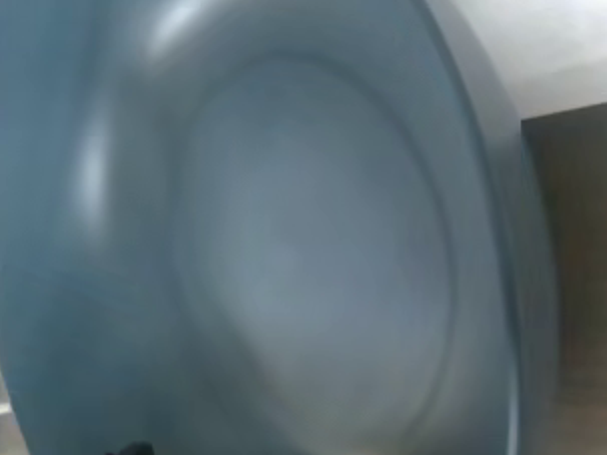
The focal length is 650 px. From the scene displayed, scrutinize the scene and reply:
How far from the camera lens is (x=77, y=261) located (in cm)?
23.3

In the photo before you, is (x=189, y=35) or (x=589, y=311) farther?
(x=189, y=35)

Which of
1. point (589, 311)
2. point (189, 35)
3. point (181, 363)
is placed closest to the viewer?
point (589, 311)

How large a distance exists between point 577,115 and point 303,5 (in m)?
0.07

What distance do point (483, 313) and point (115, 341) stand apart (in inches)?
5.37

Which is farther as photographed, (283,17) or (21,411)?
(21,411)

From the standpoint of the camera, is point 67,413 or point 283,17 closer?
point 283,17

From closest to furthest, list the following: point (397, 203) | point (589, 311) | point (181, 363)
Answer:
point (589, 311)
point (397, 203)
point (181, 363)

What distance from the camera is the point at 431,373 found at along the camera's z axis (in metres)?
0.16

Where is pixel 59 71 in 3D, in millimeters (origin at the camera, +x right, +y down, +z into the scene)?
(-73, -47, 209)

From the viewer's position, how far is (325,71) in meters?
0.17

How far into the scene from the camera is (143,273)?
229mm

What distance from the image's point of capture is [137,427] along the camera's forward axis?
21.8cm

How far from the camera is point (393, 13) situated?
0.476 feet

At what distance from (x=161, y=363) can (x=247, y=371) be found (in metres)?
0.03

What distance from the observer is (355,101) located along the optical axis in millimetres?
162

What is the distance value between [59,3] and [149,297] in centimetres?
9.5

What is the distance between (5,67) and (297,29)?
9.4cm

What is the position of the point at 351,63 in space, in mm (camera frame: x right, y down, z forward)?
(12, -40, 160)

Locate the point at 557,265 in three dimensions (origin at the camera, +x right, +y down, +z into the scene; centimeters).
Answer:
(5.7, 0.8, 13.9)

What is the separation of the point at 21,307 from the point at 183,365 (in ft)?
0.20

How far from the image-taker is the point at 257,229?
0.651 feet

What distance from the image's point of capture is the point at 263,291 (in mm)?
200
